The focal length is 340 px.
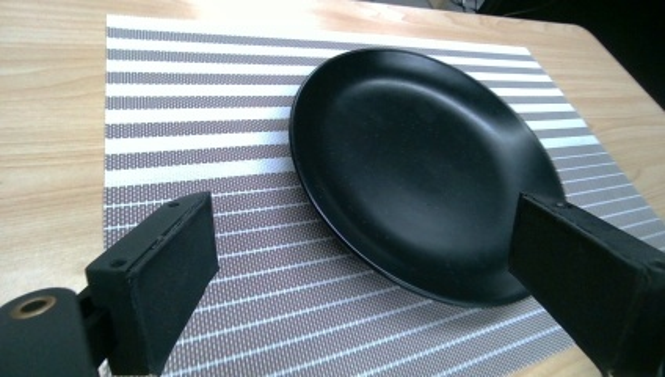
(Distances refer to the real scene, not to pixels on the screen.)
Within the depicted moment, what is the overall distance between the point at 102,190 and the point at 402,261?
0.173 m

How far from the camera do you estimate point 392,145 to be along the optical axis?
0.841 ft

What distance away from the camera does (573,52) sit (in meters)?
0.457

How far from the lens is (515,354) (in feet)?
0.680

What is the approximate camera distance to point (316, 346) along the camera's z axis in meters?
0.176

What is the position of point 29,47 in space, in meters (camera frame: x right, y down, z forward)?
(-0.192, -0.089, 0.214)

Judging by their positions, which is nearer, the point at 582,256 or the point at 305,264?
the point at 582,256

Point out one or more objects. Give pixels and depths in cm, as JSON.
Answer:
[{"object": "plate", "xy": [424, 165], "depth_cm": 25.6}, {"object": "placemat", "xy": [195, 118], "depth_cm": 22.4}]

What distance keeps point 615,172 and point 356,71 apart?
11.31 inches

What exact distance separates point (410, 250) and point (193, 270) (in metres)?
0.156

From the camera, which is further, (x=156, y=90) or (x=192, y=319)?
(x=156, y=90)

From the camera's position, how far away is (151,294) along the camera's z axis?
0.065 metres

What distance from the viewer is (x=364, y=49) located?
0.269m

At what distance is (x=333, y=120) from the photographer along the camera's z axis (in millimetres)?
246

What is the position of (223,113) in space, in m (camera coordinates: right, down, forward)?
(-0.075, -0.051, 0.233)

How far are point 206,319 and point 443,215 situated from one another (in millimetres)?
163

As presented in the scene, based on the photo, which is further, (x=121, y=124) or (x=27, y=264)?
(x=121, y=124)

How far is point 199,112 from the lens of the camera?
0.749ft
